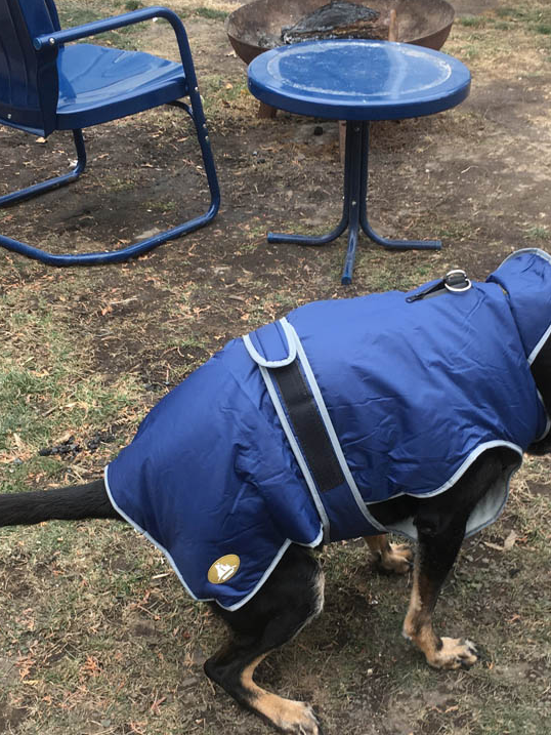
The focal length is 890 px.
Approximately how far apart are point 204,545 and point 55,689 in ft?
2.37

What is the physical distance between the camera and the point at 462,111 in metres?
5.86

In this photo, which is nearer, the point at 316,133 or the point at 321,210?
the point at 321,210

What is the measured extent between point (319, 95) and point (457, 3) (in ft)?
15.9

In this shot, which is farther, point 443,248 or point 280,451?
point 443,248

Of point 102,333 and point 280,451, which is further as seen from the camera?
point 102,333

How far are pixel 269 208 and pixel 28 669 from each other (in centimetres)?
299

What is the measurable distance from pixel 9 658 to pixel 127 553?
1.55 feet

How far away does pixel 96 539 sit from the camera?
270 centimetres

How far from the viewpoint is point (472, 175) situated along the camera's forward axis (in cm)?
504

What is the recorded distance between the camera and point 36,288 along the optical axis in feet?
13.2

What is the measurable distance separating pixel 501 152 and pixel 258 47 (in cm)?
154

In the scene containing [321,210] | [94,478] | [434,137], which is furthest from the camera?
[434,137]

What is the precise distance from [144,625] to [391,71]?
2.80 m

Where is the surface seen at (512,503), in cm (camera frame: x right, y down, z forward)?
(76, 43, 280)

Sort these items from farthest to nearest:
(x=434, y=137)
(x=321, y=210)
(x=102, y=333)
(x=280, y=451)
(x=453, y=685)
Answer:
(x=434, y=137) > (x=321, y=210) > (x=102, y=333) > (x=453, y=685) > (x=280, y=451)

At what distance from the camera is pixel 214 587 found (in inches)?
74.2

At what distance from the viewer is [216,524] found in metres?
1.83

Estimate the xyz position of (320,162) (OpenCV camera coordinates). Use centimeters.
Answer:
(26, -119, 523)

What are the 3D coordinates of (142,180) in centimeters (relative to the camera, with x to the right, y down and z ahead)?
(-74, -104, 504)

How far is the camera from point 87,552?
2.66 meters

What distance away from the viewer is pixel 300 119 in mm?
5868

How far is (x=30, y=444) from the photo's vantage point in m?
3.07
